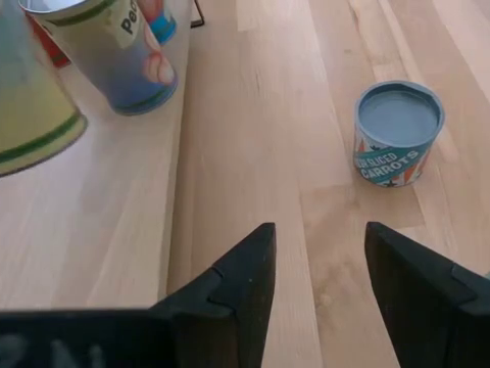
Estimate the can seen at (398, 110)'s real width, not how big it looks in the image. [centimeters] Roughly is fine. About 6 cm across.
How long would the can seen at (398, 110) be if I held it up to a ruler, in centimeters? Roughly is fine. That's around 8 cm.
what depth is the can seen at (398, 110) at
[centimeters] Roughly is fine. Around 26 cm.
